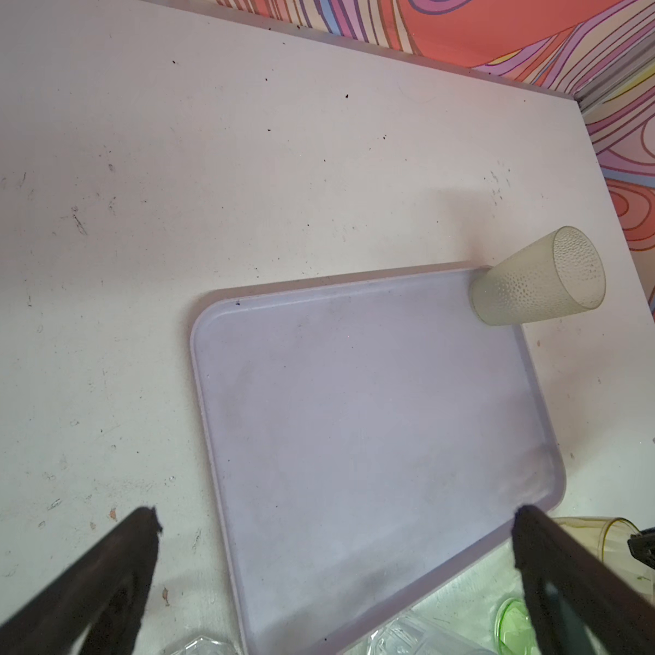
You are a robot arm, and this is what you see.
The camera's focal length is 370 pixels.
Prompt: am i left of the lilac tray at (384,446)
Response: Yes

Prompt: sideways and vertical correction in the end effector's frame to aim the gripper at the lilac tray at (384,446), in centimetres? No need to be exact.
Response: 5 to the right; 16 down

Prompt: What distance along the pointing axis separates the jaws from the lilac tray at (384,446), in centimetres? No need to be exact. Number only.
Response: 20

